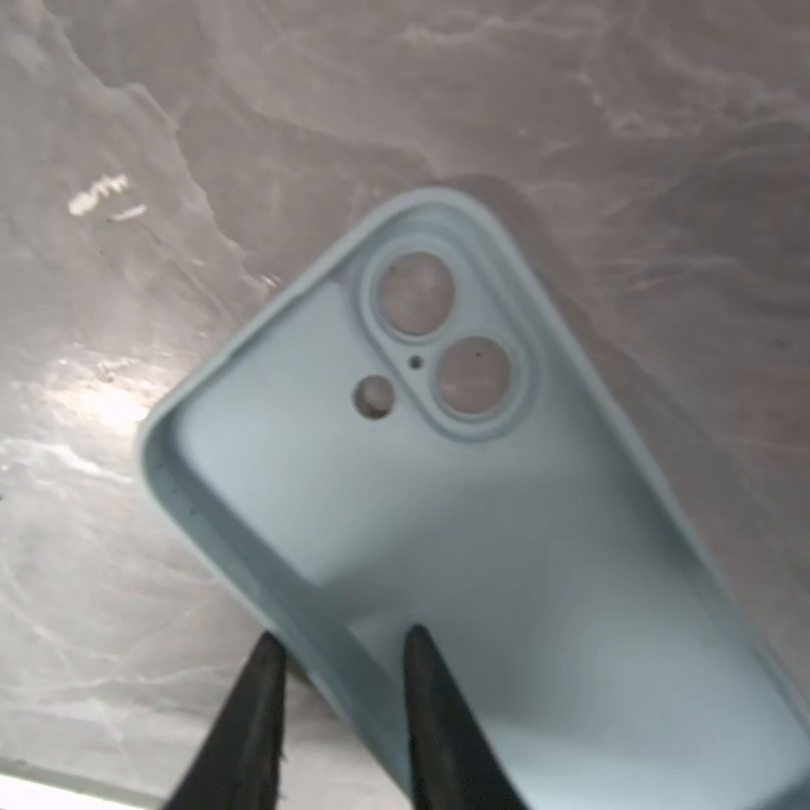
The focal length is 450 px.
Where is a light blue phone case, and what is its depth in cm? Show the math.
Pixel: (507, 530)
Endpoints: (325, 693), (663, 475)
Size in pixels = √((663 - 325)² + (693 - 475)²) = 402 px
Physical size ≈ 7.8 cm
Distance from the camera = focal length · physical size / size in pixels = 450 · 7.8 / 402 = 8.7 cm
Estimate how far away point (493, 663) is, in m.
0.09
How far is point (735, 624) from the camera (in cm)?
9.1
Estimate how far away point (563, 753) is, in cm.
9.8
